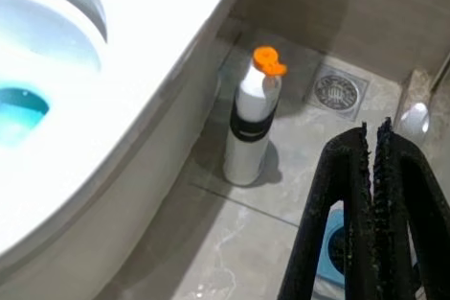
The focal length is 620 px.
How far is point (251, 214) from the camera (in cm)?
97.4
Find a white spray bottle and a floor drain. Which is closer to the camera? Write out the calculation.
White spray bottle: at (256, 96), depth ≈ 80.7 cm
Floor drain: at (337, 91), depth ≈ 114.0 cm
Compare the depths: 80.7 < 114.0
Answer: white spray bottle
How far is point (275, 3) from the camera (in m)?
1.117
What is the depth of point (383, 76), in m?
1.179
